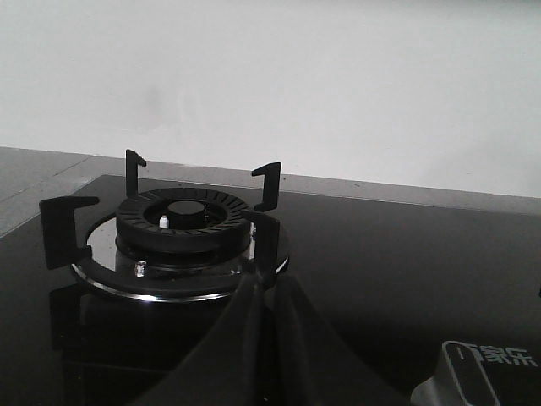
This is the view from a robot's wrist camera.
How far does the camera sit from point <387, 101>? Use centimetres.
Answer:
57.0 centimetres
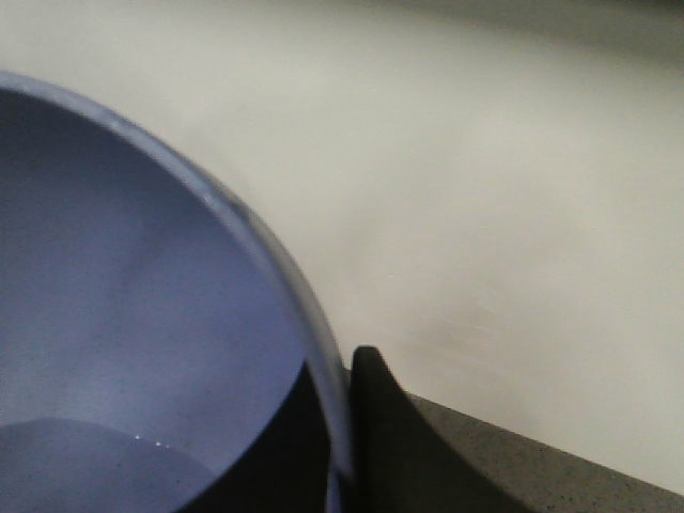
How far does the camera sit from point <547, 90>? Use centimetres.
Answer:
25.6 centimetres
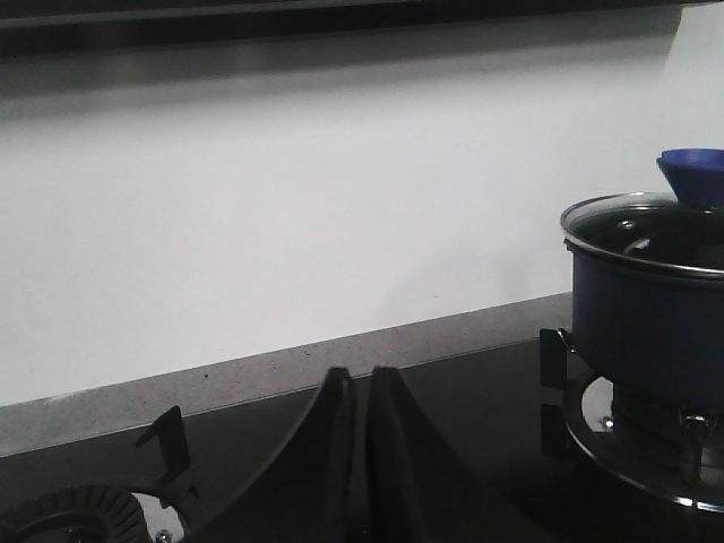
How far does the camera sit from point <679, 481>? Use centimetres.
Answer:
33.6 centimetres
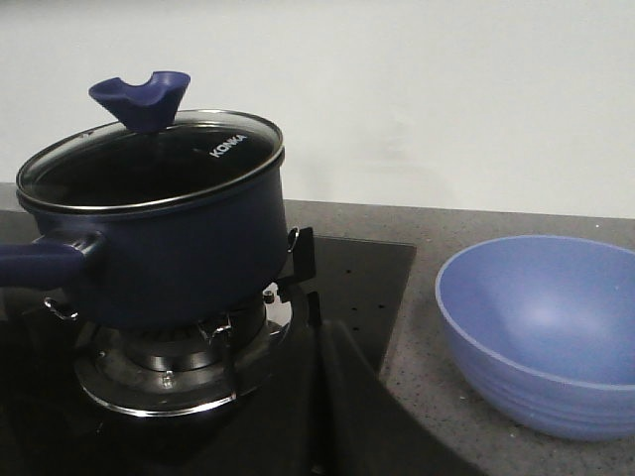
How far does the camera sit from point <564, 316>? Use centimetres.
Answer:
34.4 centimetres
